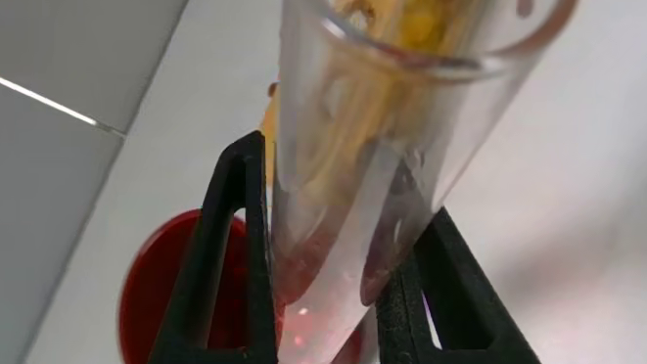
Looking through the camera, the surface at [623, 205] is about 10.6 in away.
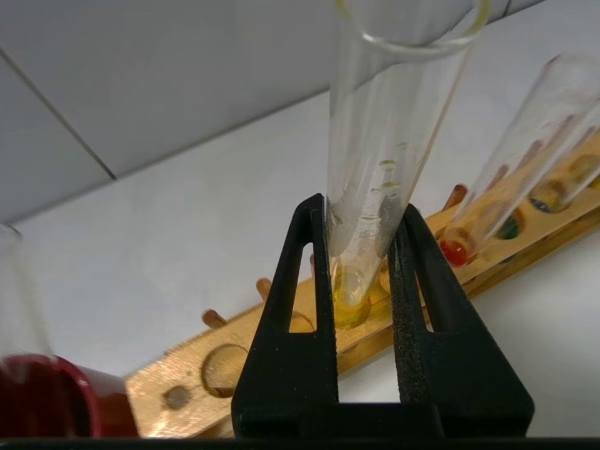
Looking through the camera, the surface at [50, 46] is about 9.2 in away.
